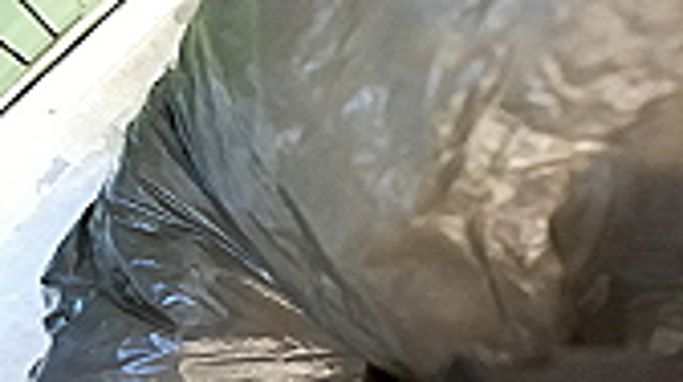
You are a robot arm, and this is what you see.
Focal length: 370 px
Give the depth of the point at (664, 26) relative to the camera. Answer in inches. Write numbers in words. three inches
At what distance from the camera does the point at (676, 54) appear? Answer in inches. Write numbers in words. four inches
